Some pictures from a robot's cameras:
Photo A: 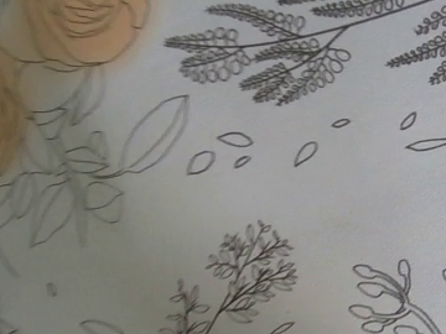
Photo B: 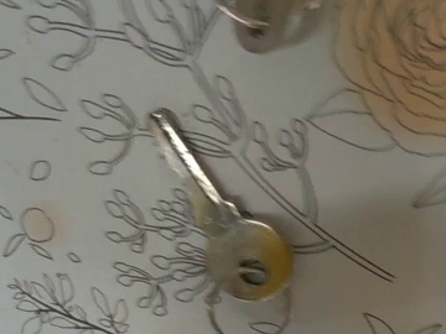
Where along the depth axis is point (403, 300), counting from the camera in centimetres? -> 9.0 cm
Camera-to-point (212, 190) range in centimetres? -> 9.9 cm
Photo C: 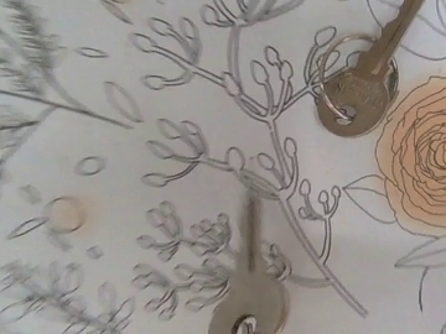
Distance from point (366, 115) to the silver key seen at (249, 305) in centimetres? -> 5.6 cm
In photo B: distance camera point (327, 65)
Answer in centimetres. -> 8.6 cm
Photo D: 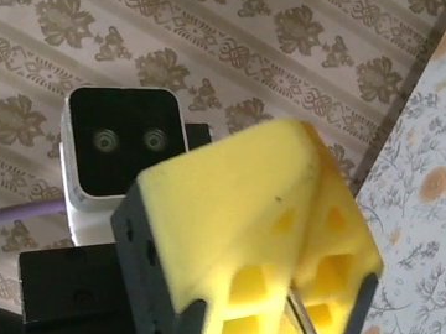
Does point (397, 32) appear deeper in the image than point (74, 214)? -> yes
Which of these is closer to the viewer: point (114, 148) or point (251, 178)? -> point (251, 178)
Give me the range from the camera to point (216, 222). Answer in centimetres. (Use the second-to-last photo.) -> 12.0 cm
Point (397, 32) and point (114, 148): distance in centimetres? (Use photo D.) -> 61.9 cm
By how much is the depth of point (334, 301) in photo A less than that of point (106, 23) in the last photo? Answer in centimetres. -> 54.0 cm
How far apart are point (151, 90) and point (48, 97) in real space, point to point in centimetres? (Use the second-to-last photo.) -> 2.4 cm
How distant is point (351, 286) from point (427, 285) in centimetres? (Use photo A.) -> 1.5 cm
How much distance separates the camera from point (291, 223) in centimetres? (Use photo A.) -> 9.9 cm
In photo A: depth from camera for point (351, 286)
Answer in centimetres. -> 9.9 cm
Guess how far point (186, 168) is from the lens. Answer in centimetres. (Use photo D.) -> 10.1 cm
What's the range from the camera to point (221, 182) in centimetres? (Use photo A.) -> 10.0 cm
